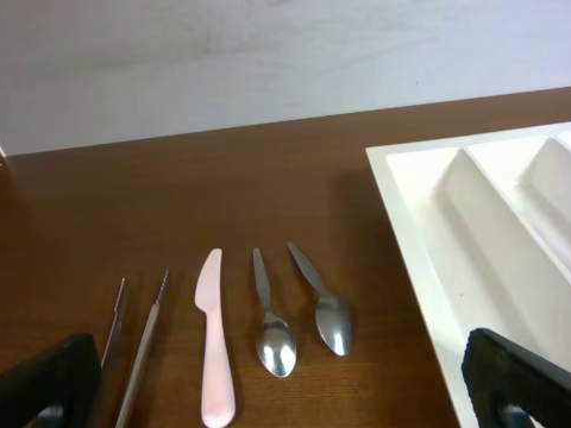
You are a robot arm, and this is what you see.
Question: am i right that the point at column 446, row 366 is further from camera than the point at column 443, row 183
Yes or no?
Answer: no

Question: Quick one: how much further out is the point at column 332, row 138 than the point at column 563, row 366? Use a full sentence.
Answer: From the viewpoint, the point at column 332, row 138 is farther than the point at column 563, row 366 by approximately 31 cm.

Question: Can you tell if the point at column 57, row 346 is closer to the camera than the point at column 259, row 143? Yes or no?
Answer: yes

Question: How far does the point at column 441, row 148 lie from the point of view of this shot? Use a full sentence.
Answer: The distance from the camera to the point at column 441, row 148 is 38 cm.

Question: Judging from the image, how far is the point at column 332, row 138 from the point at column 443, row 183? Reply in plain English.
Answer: Straight-line distance, the point at column 332, row 138 to the point at column 443, row 183: 19 cm.

